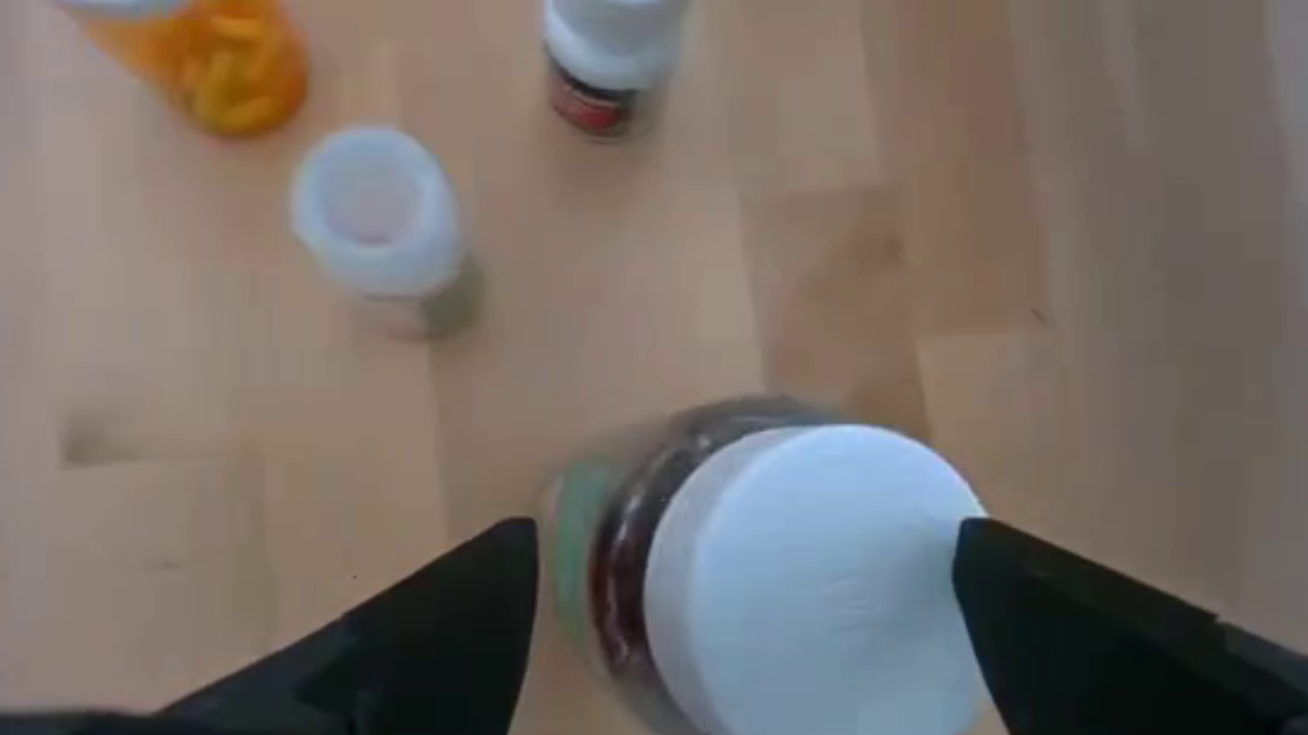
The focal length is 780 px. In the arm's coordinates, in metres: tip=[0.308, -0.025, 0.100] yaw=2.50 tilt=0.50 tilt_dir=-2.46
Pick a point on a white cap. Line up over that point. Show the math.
White cap: pixel (931, 567)
Where the gripper would land: (737, 569)
Error right in the picture ≈ 0.024 m
Error up in the picture ≈ 0.001 m
Picture right, in the arm's axes = (cos(yaw), sin(yaw)) = (cos(2.50), sin(2.50)) = (-0.801, 0.598)
Picture up, in the arm's axes = (-sin(yaw), cos(yaw)) = (-0.598, -0.801)
Move = error right × picture right + error up × picture up = 0.024 × (-0.801, 0.598) + 0.001 × (-0.598, -0.801) = (-0.020, 0.014) m
New position = tip + move = (0.308, -0.025) + (-0.020, 0.014) = (0.288, -0.011) m
Length of the move = √((-0.020)² + 0.014²) = 0.024 m
Lined up already (within 0.02 m)? 0.024 ≥ 0.02, so no
